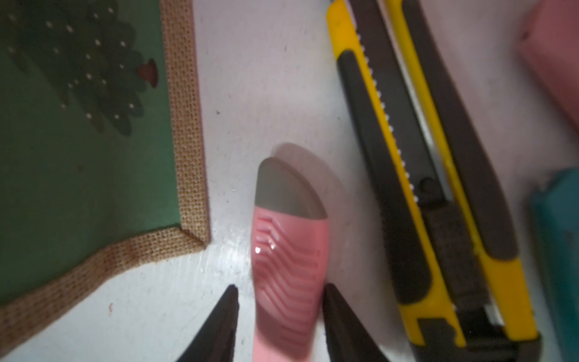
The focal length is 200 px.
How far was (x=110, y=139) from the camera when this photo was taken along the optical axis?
0.091 m

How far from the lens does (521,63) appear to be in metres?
0.072

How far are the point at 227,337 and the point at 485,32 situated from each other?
0.467 feet

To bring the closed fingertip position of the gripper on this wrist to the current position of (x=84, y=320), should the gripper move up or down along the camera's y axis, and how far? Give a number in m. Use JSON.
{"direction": "down", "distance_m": 0.044}

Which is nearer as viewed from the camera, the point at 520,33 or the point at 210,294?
the point at 520,33

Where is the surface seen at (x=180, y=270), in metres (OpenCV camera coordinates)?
(-0.060, 0.050, 0.121)

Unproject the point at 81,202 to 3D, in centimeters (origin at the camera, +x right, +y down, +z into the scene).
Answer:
(-7.8, 0.8, 8.0)

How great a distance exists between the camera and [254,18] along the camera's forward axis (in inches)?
3.75

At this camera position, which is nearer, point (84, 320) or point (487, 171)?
point (487, 171)

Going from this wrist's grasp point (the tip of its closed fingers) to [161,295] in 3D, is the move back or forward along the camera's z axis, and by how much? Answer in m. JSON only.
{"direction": "forward", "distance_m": 0.031}

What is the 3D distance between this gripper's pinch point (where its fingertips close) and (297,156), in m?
0.062

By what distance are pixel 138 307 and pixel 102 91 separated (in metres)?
0.123

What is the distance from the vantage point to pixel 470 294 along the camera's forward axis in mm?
66

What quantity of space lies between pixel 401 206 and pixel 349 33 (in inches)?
2.41

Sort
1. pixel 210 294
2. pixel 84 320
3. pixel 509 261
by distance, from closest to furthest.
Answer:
pixel 509 261, pixel 210 294, pixel 84 320

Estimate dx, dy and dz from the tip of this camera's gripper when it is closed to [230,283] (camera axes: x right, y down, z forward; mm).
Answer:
(-28, 2, 17)

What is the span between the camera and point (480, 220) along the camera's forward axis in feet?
0.213

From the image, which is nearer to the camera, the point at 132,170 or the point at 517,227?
the point at 517,227

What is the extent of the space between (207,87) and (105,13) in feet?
0.157

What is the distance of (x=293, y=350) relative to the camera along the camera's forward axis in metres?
0.086

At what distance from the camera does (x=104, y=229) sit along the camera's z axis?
8.9 centimetres

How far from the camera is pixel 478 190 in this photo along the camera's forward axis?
65mm

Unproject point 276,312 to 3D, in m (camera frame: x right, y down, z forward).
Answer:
(-0.002, 0.051, 0.084)

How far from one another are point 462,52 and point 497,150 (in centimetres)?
3.7

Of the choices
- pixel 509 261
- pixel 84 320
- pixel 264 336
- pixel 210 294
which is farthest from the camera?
pixel 84 320

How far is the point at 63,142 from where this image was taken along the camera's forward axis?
73 mm
